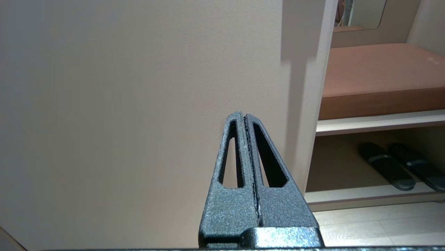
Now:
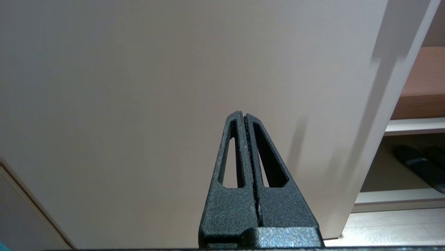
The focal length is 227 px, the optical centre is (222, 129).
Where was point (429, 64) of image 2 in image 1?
[379, 61]
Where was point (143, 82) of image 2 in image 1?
[56, 92]
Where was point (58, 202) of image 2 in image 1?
out of view
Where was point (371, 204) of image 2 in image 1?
[329, 203]
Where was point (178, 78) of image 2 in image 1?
[90, 86]
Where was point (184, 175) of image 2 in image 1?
[120, 180]
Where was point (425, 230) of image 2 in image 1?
[381, 227]
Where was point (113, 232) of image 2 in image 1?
[64, 237]
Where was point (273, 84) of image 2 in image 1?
[187, 89]
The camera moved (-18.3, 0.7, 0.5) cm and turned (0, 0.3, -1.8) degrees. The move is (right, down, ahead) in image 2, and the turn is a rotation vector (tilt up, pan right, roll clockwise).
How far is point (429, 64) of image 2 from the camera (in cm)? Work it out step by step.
Match in image 1: (379, 61)
Lens distortion: small
Corrected for the turn = (379, 61) rotated by (0, -0.3, 1.8) degrees = (379, 66)
Shift in x = 379 − 429 = -50 px
Pixels from centre = 379 − 222 = 157 px
Depth = (focal length × move right − pixels from centre × move ahead) ÷ shift = (227 × (-18.3) − 157 × 0.5) ÷ (-50) = (-4154.1 − 78.5) ÷ (-50) = -4232.6 ÷ (-50) = 84.7 cm
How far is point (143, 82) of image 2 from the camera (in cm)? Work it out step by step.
Match in image 1: (56, 92)
Lens distortion: small
Corrected for the turn = (56, 92) rotated by (0, -0.3, 1.8) degrees = (55, 87)
Shift in x = 55 − 143 = -88 px
Pixels from centre = 55 − 222 = -167 px
Depth = (focal length × move right − pixels from centre × move ahead) ÷ shift = (227 × (-18.3) − (-167) × 0.5) ÷ (-88) = (-4154.1 − (-83.5)) ÷ (-88) = -4070.6 ÷ (-88) = 46.3 cm
